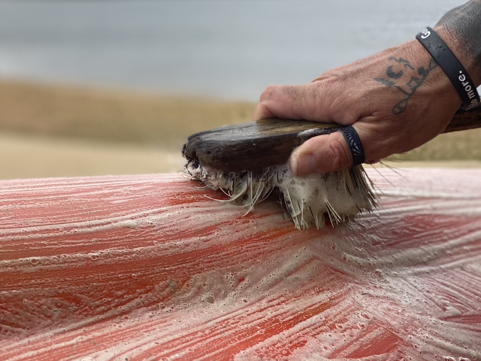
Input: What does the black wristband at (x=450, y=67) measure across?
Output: 13mm
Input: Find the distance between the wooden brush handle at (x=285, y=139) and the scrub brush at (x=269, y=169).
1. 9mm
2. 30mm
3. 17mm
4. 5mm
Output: 2
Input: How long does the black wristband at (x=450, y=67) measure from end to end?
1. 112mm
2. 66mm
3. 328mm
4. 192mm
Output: 2
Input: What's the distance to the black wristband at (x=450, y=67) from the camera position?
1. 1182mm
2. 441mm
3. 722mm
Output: 3
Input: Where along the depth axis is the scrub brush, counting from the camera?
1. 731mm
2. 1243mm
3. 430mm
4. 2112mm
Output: 1
